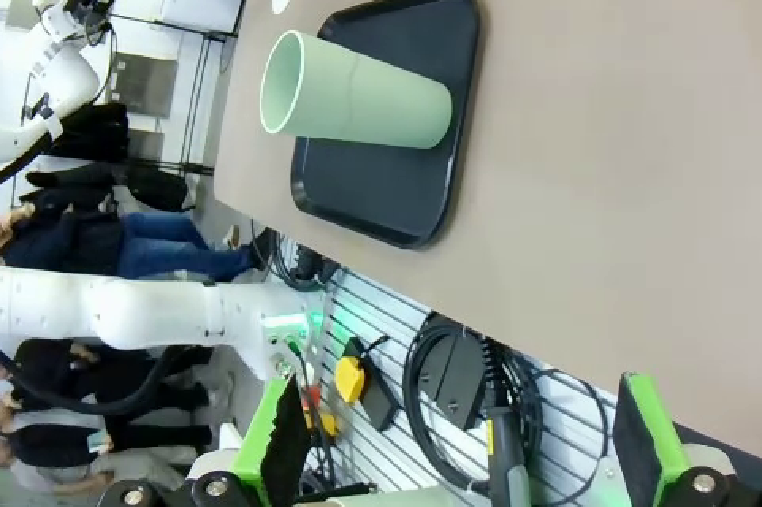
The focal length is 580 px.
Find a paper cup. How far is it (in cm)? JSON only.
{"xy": [322, 89], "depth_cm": 43.0}
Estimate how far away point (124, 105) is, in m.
3.52
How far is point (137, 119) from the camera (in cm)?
377.8
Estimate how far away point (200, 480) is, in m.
0.09
